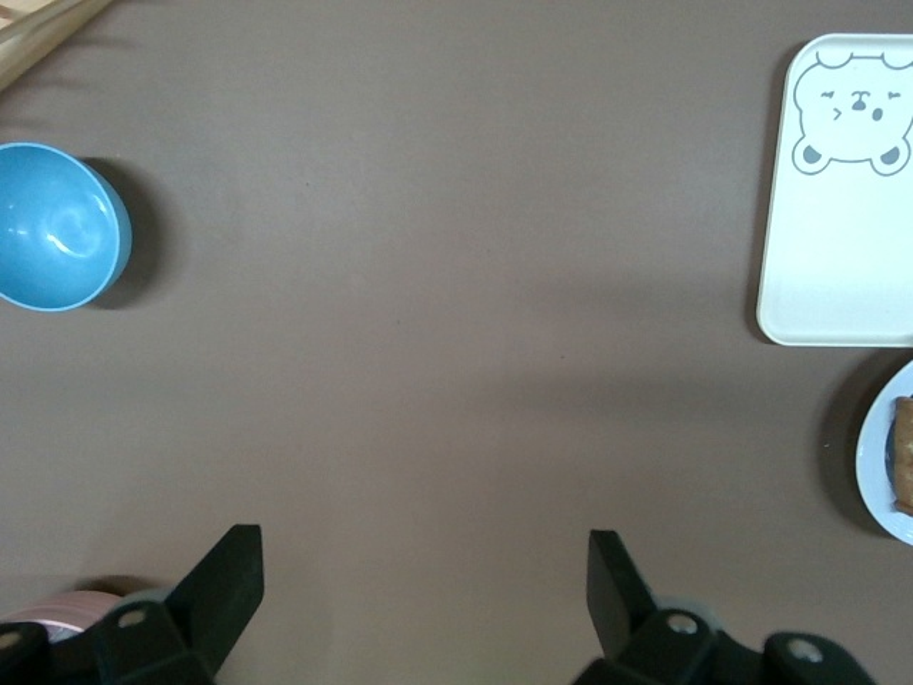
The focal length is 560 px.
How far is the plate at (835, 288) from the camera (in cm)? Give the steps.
True size ≈ 27.0 cm
Edge pixels: (835, 34), (835, 346)
Apparent size = 346 - 34 = 312 px
Distance = focal length · true size / apparent size = 560 · 27.0 / 312 = 48.5 cm
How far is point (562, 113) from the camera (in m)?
0.48
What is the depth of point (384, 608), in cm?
57.1
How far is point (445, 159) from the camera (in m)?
0.48
